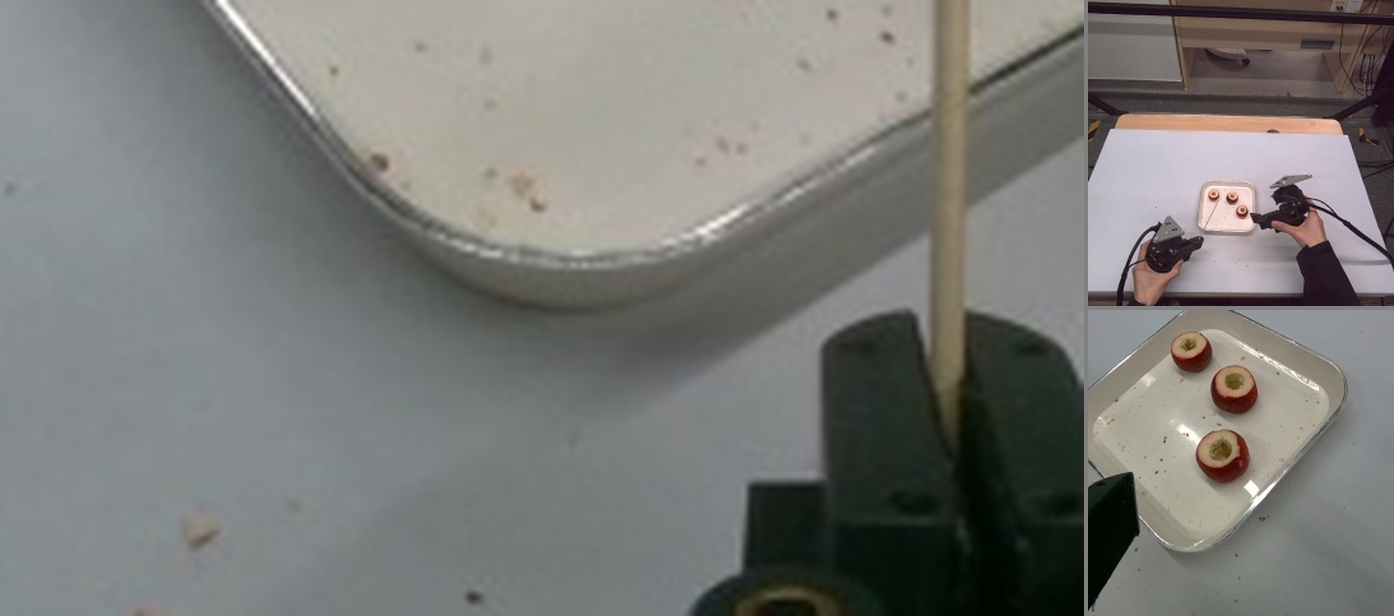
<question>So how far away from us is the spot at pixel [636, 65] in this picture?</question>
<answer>approx. 17.5 centimetres</answer>
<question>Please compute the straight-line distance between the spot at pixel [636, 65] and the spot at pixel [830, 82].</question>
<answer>approx. 2.8 centimetres</answer>
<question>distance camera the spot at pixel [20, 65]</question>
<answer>approx. 17.6 centimetres</answer>
